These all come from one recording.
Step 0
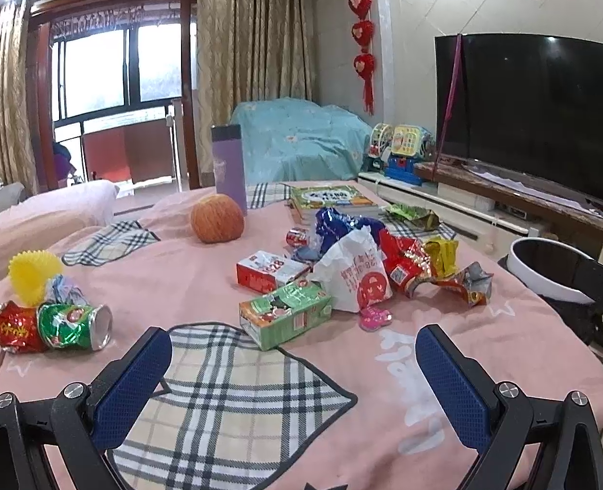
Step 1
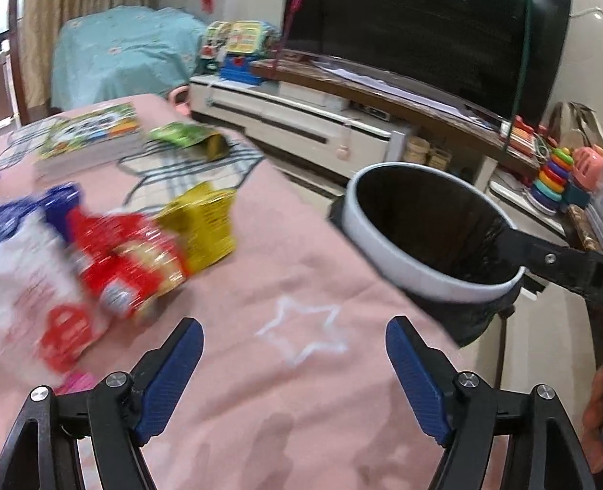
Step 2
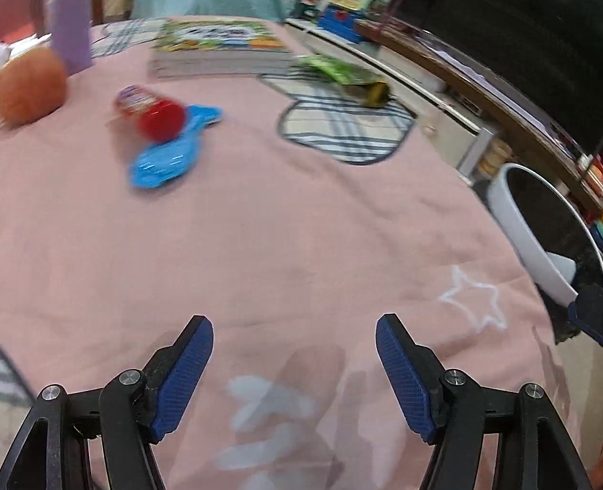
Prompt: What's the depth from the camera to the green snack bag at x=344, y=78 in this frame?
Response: Approximately 30.2 centimetres

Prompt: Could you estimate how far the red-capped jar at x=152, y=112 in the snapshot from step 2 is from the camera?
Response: Approximately 16.7 centimetres

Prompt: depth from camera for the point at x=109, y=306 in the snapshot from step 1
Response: Approximately 13.7 centimetres

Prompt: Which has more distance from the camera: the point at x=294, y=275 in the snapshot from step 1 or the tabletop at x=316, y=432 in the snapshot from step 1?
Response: The point at x=294, y=275 in the snapshot from step 1

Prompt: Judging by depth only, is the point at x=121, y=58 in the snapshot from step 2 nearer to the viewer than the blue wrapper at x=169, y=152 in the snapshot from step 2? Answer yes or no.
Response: No

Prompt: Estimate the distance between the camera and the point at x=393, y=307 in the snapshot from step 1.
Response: Approximately 20.6 centimetres

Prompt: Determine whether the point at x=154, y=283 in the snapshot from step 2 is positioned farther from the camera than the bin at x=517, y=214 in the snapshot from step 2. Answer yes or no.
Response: No

